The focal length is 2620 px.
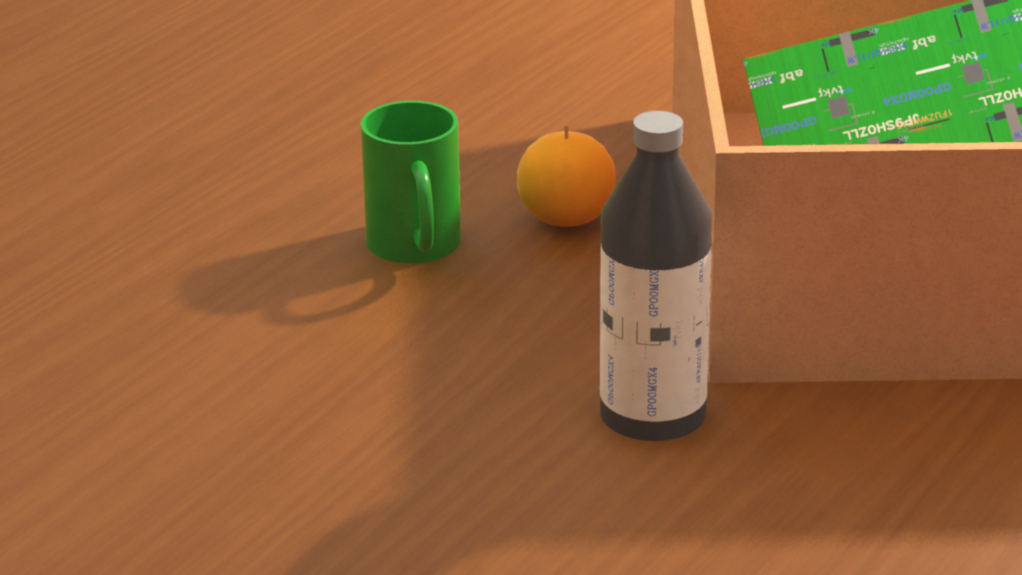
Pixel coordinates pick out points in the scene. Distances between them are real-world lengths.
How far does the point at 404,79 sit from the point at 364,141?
0.29 metres

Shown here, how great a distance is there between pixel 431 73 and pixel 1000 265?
2.017 feet

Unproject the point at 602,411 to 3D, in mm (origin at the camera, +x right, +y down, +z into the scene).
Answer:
(59, 80, 1682)

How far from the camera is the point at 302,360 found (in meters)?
1.75

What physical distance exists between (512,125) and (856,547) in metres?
0.60

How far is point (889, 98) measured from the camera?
1820 mm

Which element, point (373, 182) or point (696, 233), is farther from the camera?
point (373, 182)

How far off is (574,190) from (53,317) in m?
0.38

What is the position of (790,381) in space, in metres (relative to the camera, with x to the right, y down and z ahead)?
(0.184, 0.062, 1.722)

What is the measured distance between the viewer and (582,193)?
1870mm

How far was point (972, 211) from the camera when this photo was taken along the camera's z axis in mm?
1660

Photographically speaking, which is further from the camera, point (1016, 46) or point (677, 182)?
point (1016, 46)

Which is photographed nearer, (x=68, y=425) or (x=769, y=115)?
(x=68, y=425)

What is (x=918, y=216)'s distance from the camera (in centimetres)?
166.1

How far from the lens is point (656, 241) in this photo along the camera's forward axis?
1591 millimetres

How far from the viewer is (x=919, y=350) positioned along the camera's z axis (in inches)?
67.37

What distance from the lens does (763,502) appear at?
1604mm
